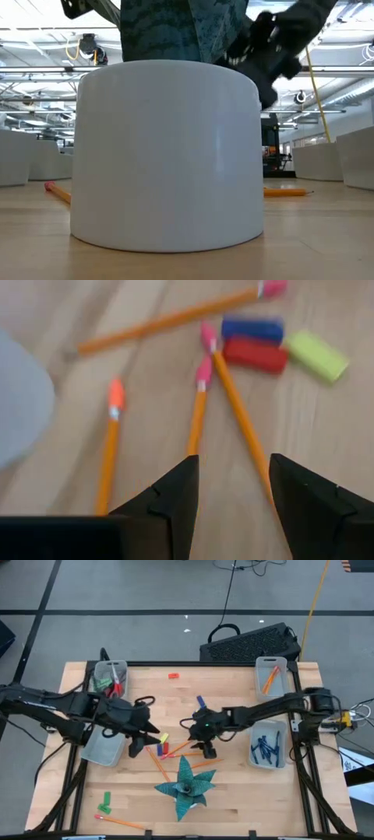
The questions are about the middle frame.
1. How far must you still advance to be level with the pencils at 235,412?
Close to 6.9 cm.
